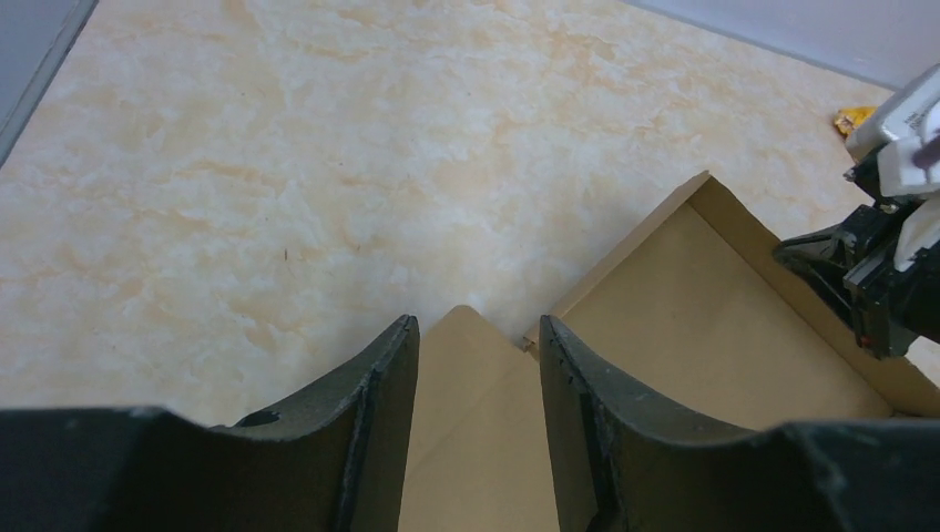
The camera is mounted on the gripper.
What is the Euclidean distance from the gripper fingertips to the cardboard near [686, 307]?
300 millimetres
